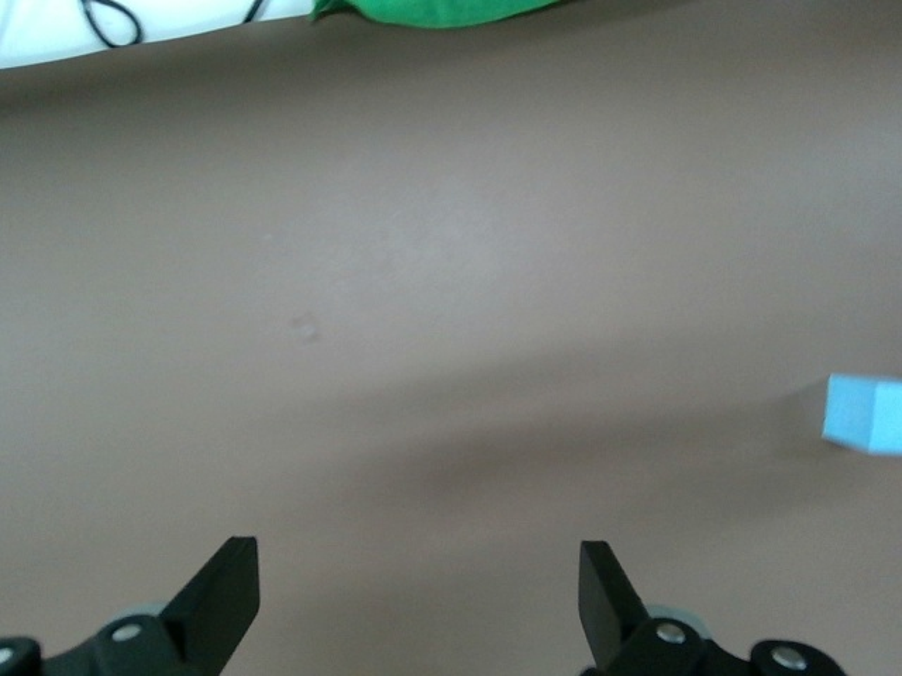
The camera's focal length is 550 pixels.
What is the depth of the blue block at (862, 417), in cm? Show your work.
Real span ≈ 6.8 cm
Opposite edges: (862, 376), (862, 449)
Span in the image = 449 - 376 = 73 px
Depth = focal length * real span / span in the image = 550 * 6.8 / 73 = 51.2 cm
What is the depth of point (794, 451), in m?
0.530
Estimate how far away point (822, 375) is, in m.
0.522
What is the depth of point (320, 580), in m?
0.539
